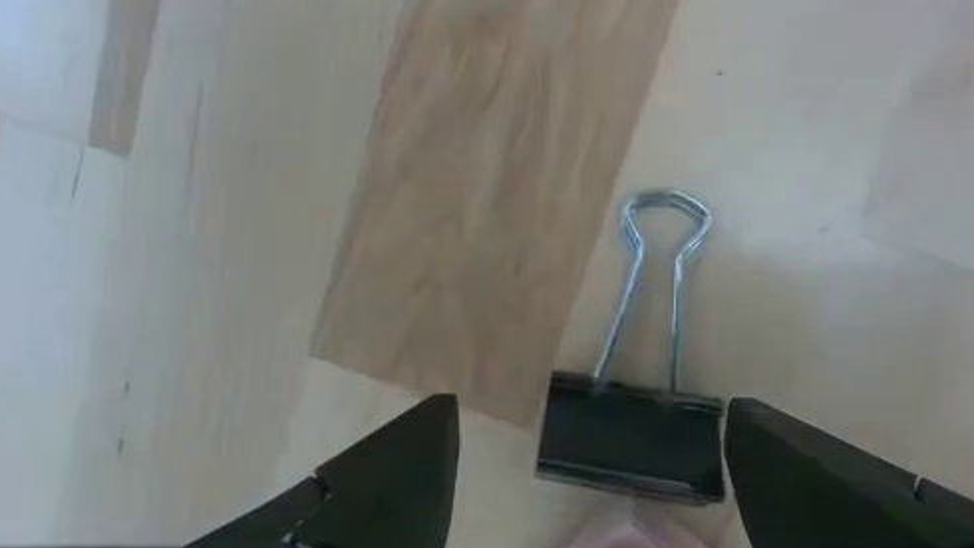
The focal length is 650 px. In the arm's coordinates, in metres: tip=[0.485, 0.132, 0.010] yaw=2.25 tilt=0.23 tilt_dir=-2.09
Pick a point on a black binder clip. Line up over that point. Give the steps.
Black binder clip: at (631, 437)
Going straight down, the gripper lands at: (594, 399)
Gap right in the image ≈ 0.007 m
Gap up in the image ≈ -0.007 m
Image right, in the arm's axes = (cos(yaw), sin(yaw)) = (cos(2.25), sin(2.25)) = (-0.628, 0.778)
Image up, in the arm's axes = (-sin(yaw), cos(yaw)) = (-0.778, -0.628)
Move = gap right * image right + gap up * image up = 0.007 * (-0.628, 0.778) + (-0.007) * (-0.778, -0.628) = (0.001, 0.010) m
Target = tip + move = (0.485, 0.132) + (0.001, 0.010) = (0.486, 0.142) m
Distance to move = sqrt(0.001^2 + 0.010^2) = 0.010 m
Lined up to begin with (within 0.02 m)? 0.010 < 0.02, so yes
